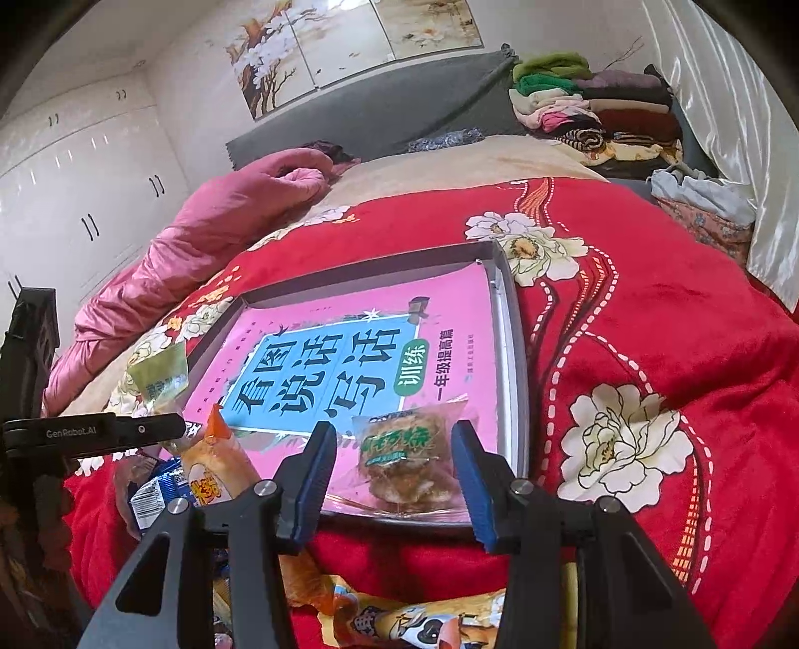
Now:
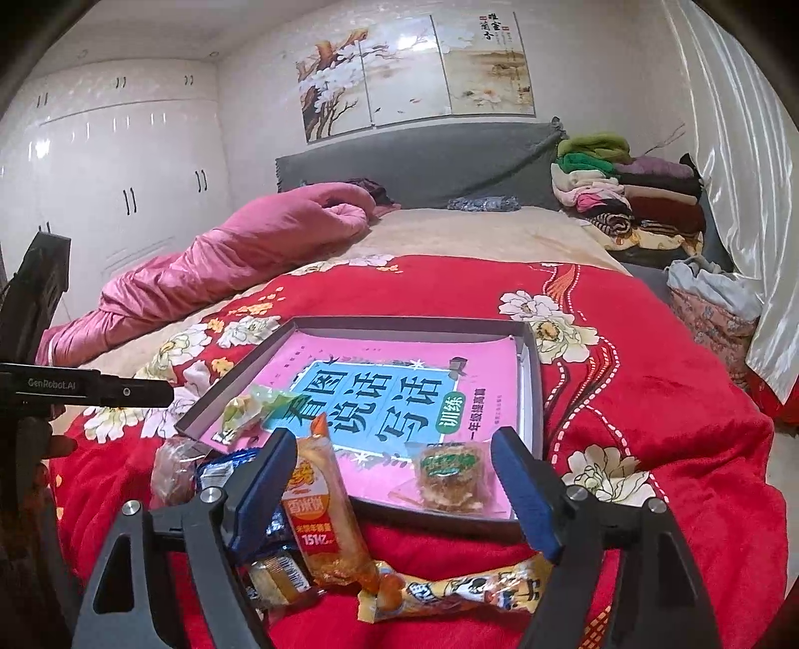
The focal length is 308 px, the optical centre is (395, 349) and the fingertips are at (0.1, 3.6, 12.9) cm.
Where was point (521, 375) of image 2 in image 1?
[498, 306]
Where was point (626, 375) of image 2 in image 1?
[628, 287]
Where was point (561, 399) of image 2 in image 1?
[550, 327]
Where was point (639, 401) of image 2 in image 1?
[652, 318]
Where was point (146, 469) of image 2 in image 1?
[113, 493]
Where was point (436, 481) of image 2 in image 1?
[378, 472]
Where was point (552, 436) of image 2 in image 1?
[543, 379]
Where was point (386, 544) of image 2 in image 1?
[336, 556]
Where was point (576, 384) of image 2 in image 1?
[568, 305]
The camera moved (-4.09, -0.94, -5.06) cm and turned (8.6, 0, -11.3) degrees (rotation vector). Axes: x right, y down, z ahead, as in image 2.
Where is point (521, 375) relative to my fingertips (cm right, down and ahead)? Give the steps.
Match in image 1: (498, 306)
Lens distortion: too large to triangulate
Depth ≈ 26.3 cm
Right of the camera ≈ 11.4 cm
Down from the camera ≈ 2.4 cm
Offset = (right, down, depth) - fingertips = (11.4, 2.4, 26.3) - (0.1, 3.6, 12.9) = (11.3, -1.2, 13.4) cm
Would the fingertips close on that exact spot? no
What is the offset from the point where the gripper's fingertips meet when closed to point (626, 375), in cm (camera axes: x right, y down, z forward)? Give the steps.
Match in image 1: (628, 287)
Lens distortion: too large to triangulate
Depth ≈ 21.9 cm
Right of the camera ≈ 20.8 cm
Down from the camera ≈ 2.3 cm
Offset = (right, down, depth) - fingertips = (20.8, 2.3, 21.9) - (0.1, 3.6, 12.9) = (20.7, -1.3, 9.0) cm
Would the fingertips close on that exact spot? no
